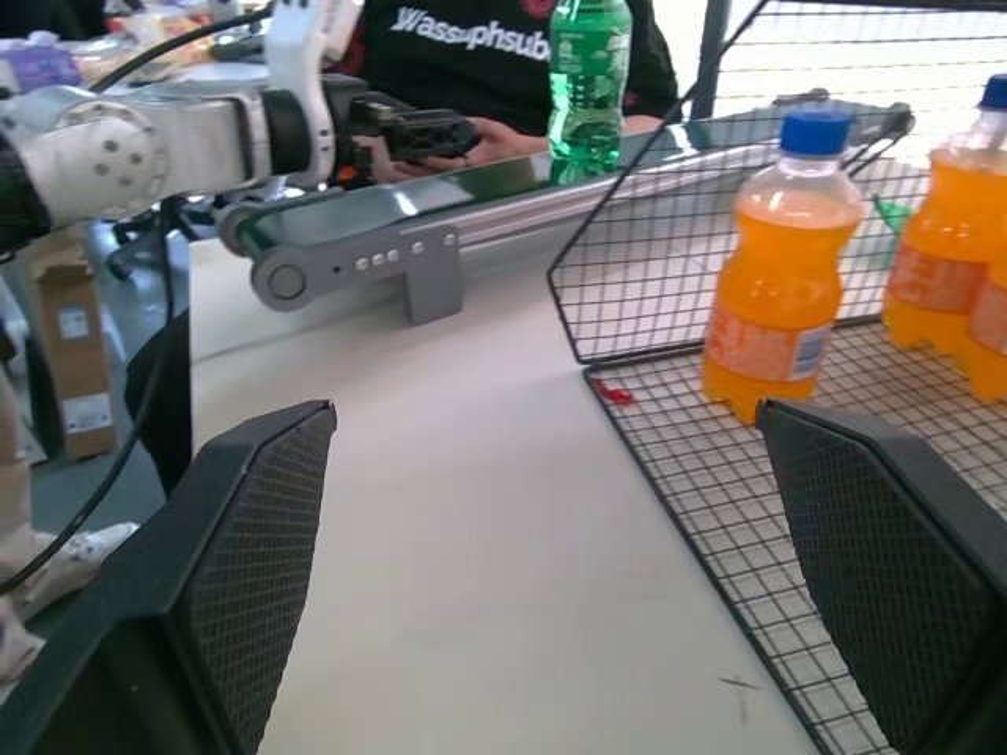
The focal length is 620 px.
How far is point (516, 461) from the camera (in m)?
0.325
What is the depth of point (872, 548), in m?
0.072
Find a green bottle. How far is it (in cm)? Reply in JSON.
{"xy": [592, 30], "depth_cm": 46.8}
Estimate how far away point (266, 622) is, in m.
0.072
